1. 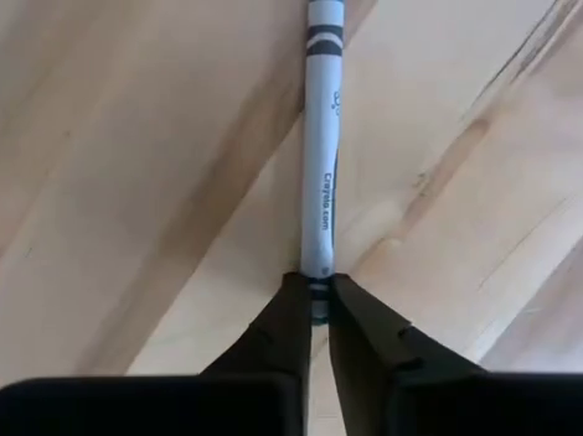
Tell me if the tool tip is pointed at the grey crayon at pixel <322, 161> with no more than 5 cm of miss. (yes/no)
yes
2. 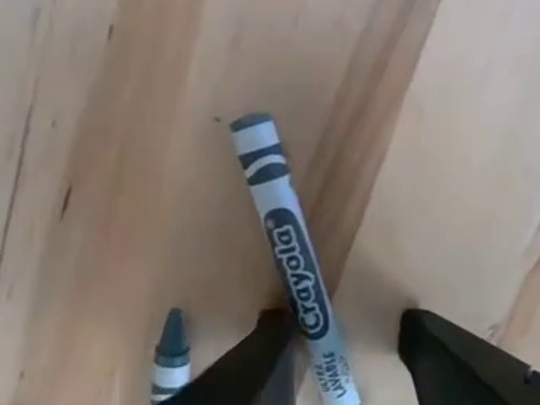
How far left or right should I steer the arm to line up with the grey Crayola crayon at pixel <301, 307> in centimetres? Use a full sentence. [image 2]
The side-to-side move that centers the gripper on the grey Crayola crayon at pixel <301, 307> is 1.4 cm left.
